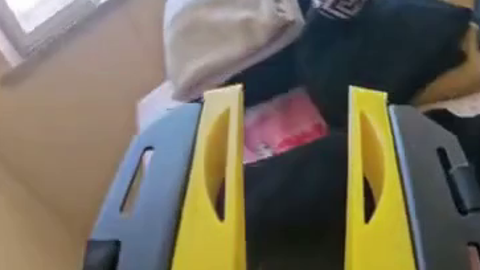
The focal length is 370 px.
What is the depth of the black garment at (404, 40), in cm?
54.6
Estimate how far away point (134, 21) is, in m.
1.414
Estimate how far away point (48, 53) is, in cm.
130.1
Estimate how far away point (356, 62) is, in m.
0.508
